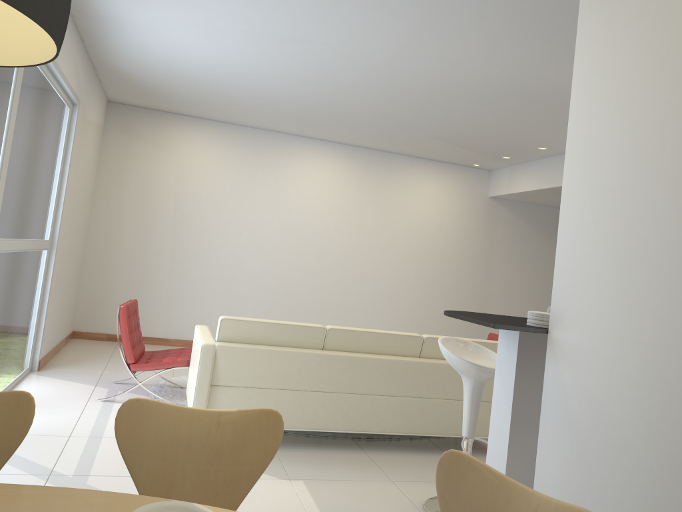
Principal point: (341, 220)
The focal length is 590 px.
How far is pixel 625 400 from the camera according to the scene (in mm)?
2128

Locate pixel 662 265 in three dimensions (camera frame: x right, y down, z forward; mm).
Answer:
(1118, 155, 2052)

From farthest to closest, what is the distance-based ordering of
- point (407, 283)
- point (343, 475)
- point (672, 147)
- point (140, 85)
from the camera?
point (407, 283) > point (140, 85) > point (343, 475) > point (672, 147)

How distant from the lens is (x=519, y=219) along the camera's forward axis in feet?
31.8

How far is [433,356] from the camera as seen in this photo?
4615mm

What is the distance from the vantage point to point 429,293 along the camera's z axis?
918 cm

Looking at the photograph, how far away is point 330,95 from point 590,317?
4568mm

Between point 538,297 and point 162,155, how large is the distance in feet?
20.7

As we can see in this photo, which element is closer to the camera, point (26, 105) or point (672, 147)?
point (672, 147)

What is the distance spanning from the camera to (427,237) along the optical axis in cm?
921

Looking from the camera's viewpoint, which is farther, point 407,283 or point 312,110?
point 407,283

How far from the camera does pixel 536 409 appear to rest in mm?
3068

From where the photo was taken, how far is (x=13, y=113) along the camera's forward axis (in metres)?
3.93

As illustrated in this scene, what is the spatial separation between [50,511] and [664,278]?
1975 mm

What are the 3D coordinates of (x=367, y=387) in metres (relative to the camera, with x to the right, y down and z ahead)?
(0.20, 1.24, 4.41)

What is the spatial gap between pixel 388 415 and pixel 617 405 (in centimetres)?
254

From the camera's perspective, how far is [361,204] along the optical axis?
8929mm

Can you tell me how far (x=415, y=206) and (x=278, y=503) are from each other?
6.29 m

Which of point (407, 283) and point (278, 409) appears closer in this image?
point (278, 409)

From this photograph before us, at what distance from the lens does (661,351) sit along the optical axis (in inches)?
78.9

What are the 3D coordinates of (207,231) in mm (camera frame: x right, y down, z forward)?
(-1874, 138, 8273)

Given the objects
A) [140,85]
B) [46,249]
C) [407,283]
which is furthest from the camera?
[407,283]

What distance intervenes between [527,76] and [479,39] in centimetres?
87
